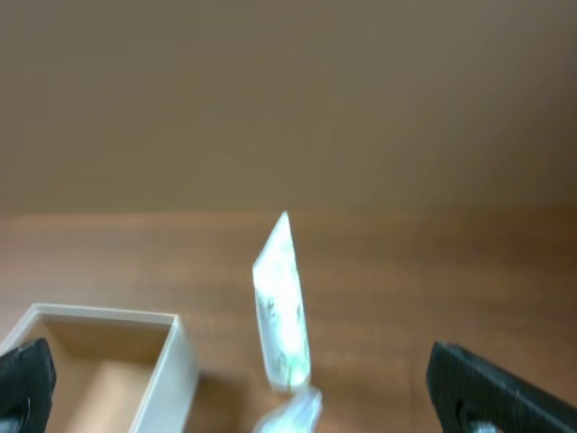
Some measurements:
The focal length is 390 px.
measured depth of point [386, 35] (cm)	49.2
3D distance between point [386, 35] and point [197, 188] (cm)	37.6
point [134, 306] z distance from camera (cm)	54.4
